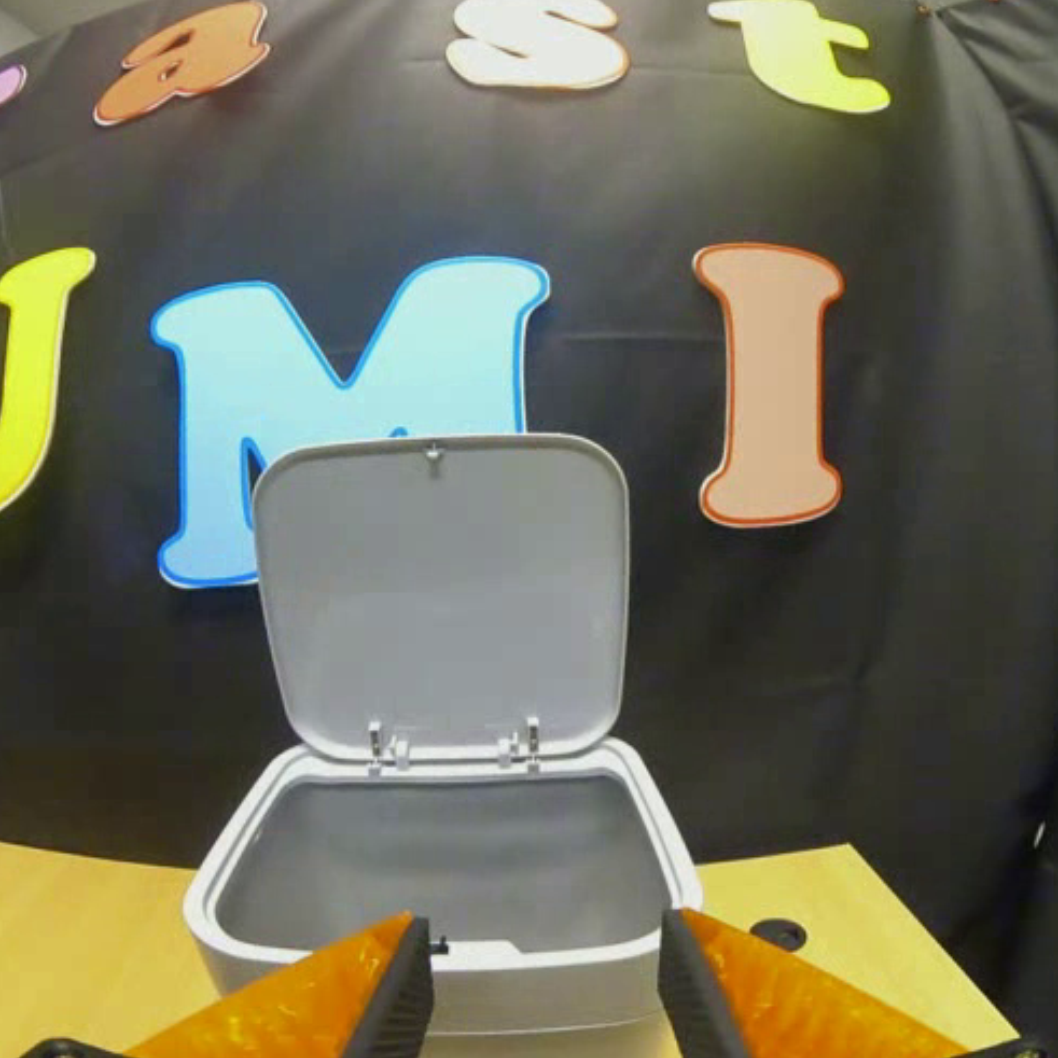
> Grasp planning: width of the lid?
about 19.4 cm
